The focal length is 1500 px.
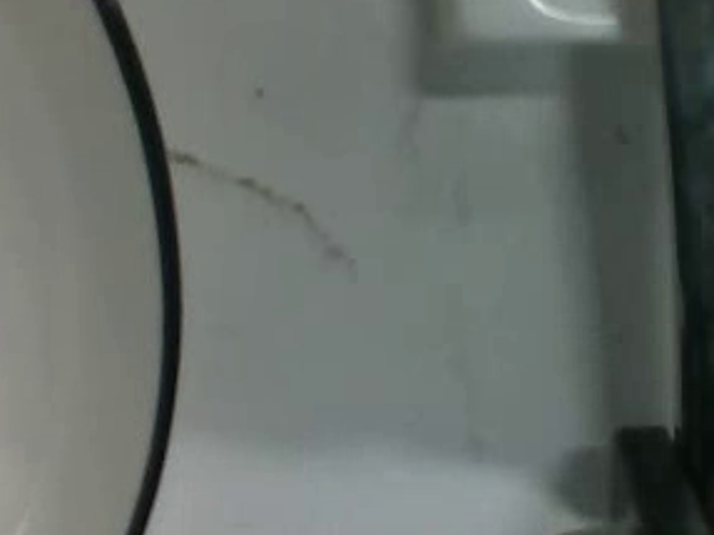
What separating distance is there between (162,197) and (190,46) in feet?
0.110

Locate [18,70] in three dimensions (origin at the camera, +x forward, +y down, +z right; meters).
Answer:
(0.196, -0.025, -0.043)

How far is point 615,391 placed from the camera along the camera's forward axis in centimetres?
20.6

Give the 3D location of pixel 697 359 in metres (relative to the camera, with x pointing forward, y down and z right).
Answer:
(0.180, 0.011, 0.041)

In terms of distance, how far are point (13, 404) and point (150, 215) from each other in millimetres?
33

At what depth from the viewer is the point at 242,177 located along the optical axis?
203mm

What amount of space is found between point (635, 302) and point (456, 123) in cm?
3.5

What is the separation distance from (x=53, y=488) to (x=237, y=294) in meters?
0.035

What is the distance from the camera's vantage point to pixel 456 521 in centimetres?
20.9

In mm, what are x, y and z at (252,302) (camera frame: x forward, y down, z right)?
(205, 5, -14)

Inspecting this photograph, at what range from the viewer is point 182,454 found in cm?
20.8

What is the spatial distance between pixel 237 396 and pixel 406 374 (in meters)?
0.023

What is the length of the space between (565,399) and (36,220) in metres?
0.075

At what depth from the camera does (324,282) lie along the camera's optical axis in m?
0.205

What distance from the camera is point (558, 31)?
0.186 metres

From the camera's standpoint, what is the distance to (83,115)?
19.4cm

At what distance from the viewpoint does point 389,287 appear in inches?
8.06

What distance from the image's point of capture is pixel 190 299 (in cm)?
20.5
